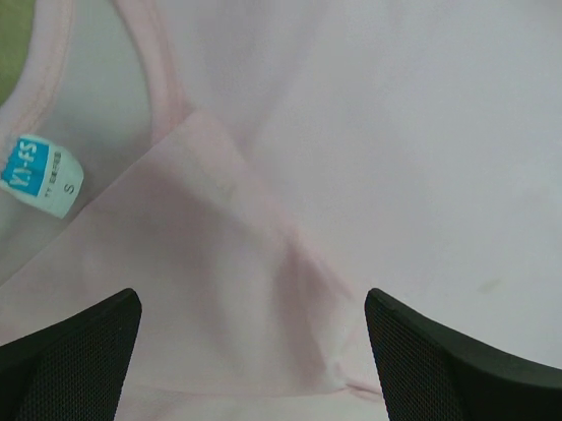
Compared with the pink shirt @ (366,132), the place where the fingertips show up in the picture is lower.
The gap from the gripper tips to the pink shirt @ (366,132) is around 11.2 cm.
